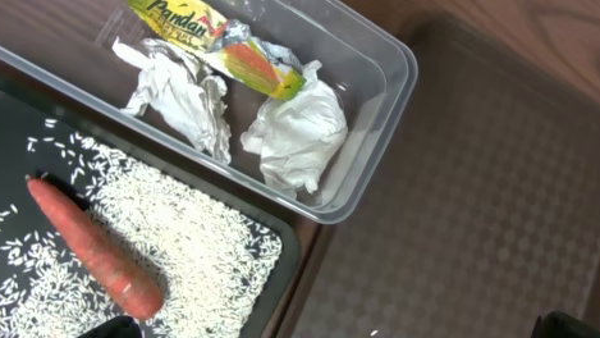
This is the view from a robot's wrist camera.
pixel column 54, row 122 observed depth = 32.5 cm
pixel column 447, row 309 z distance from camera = 36.4 cm
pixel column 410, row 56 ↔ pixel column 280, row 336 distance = 23.7 cm
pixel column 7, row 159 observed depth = 31.7 cm
